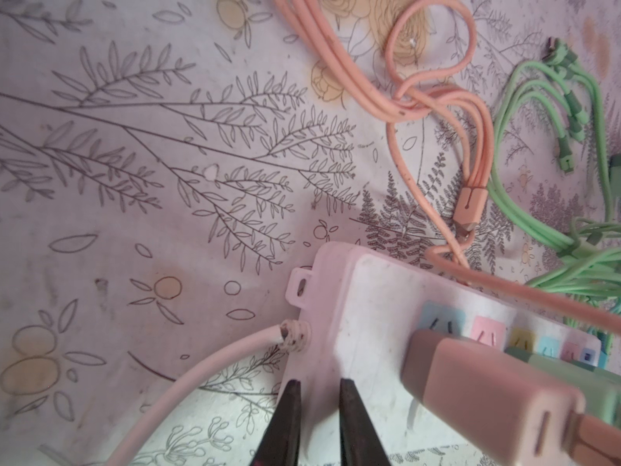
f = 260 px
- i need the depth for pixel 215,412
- 0.105 metres.
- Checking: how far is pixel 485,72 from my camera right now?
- 0.175 metres.
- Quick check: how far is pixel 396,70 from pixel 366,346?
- 0.131 metres.
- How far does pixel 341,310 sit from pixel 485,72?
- 0.185 metres.
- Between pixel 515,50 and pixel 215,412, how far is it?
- 0.283 metres.
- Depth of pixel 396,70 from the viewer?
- 0.140 metres.
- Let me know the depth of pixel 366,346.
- 0.099 metres.
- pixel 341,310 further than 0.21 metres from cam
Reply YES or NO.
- NO.
